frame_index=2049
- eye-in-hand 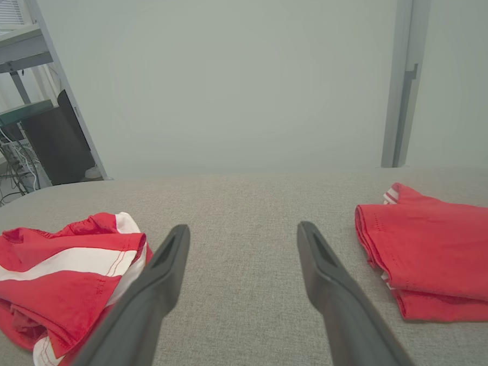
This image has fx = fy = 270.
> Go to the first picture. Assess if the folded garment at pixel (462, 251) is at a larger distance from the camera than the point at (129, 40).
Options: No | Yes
No
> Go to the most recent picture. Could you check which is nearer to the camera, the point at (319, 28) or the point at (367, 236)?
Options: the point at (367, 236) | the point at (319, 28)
the point at (367, 236)
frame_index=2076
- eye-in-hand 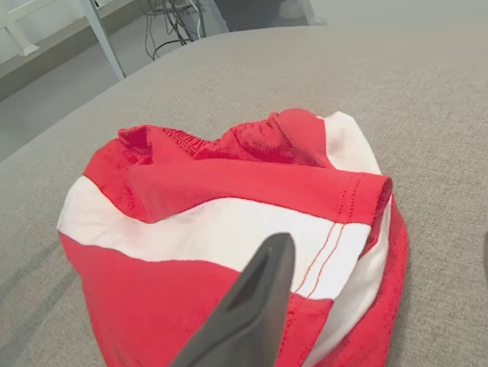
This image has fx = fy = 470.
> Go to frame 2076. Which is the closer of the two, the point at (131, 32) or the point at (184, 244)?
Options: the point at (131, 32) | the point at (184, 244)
the point at (184, 244)
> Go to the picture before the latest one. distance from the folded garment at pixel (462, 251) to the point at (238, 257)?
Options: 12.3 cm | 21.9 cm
21.9 cm
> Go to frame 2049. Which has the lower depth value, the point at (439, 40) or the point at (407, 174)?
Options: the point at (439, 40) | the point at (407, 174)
the point at (407, 174)
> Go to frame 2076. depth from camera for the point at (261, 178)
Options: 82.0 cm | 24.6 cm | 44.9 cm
24.6 cm
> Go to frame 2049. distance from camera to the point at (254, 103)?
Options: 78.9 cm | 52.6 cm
78.9 cm
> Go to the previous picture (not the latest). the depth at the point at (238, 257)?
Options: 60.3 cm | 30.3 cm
30.3 cm
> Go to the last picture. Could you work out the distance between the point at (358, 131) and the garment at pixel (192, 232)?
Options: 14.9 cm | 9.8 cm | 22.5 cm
9.8 cm
